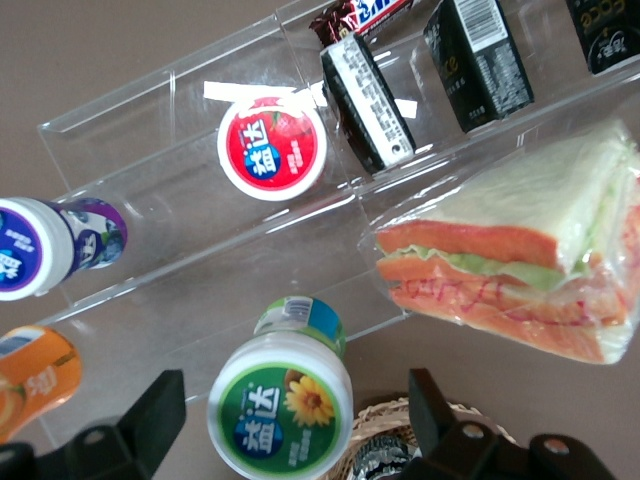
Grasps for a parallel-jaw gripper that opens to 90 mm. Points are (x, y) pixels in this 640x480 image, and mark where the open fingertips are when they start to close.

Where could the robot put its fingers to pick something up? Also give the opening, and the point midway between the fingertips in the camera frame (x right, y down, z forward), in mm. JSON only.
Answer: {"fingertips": [[242, 207], [322, 96]], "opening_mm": 77, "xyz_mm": [-24, -50, 218]}

